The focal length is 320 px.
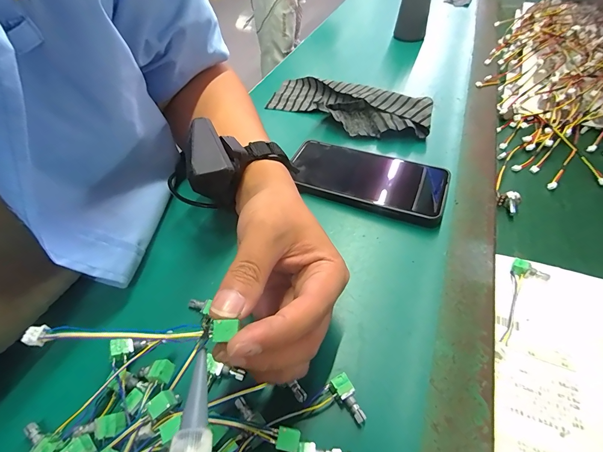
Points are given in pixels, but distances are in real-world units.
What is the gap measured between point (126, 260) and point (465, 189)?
32.6 cm

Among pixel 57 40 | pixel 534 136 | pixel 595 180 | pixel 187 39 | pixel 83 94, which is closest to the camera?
pixel 57 40

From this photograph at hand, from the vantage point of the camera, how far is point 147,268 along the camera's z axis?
0.899ft

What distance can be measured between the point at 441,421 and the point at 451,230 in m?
0.160

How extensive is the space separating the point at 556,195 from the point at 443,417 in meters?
0.283

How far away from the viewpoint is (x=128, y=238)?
25.3 centimetres

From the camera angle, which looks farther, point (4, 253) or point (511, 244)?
point (511, 244)

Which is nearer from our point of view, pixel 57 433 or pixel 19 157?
pixel 19 157

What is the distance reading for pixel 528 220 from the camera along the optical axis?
0.323 meters

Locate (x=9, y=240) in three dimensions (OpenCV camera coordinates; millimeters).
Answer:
(-192, 9, 207)

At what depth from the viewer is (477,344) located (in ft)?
0.742

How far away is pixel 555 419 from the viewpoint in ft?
0.675

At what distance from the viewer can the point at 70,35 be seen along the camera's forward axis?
0.176 m

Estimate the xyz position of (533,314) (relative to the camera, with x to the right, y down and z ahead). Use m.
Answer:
(0.185, 0.070, 0.251)

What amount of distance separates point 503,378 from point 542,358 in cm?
3.7

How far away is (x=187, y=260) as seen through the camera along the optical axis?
0.931 feet

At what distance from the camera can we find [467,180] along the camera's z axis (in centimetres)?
33.9

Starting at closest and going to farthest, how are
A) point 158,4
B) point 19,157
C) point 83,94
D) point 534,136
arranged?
1. point 19,157
2. point 83,94
3. point 158,4
4. point 534,136

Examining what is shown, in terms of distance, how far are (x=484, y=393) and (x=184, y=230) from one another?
270mm

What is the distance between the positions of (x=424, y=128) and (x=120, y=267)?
34.7cm

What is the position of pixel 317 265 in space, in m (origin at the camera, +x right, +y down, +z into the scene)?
(0.010, 0.024, 0.195)

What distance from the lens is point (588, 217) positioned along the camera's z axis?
324 mm
